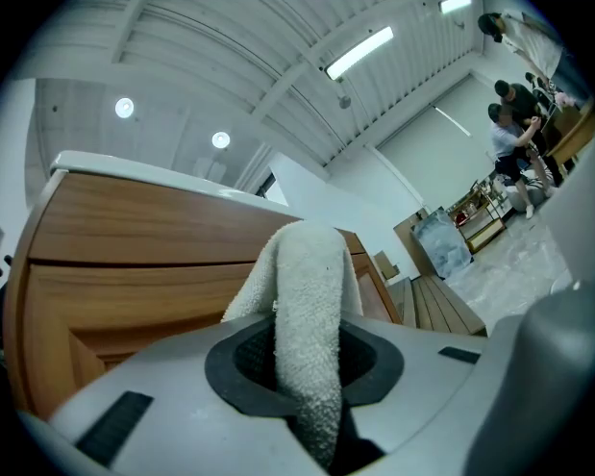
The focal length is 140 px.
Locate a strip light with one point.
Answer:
(358, 55)

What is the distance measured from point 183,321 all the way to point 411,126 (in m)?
4.087

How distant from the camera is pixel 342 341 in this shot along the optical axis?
7.2 cm

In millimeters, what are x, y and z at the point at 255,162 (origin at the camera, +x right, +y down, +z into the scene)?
(-1516, -2689, 4773)

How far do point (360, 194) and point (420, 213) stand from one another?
1.192 meters

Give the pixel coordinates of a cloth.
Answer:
(305, 284)

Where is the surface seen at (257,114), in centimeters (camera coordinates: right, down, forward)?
(-55.9, -169.7, 161.5)

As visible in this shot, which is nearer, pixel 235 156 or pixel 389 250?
pixel 389 250

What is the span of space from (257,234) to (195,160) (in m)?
5.922

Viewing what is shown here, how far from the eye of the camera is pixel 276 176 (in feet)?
14.845

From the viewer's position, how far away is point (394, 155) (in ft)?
8.039

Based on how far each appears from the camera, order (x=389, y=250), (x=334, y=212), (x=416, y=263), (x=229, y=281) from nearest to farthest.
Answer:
1. (x=229, y=281)
2. (x=416, y=263)
3. (x=389, y=250)
4. (x=334, y=212)

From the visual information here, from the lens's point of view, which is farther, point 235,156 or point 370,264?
point 235,156

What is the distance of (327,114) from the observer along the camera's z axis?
2088mm

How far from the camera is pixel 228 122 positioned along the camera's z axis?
3.395 metres

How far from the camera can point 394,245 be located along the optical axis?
2323 millimetres

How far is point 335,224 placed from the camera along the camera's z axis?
310.2 cm

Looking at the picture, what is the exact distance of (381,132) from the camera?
242.4 centimetres

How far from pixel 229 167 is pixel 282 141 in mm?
3916
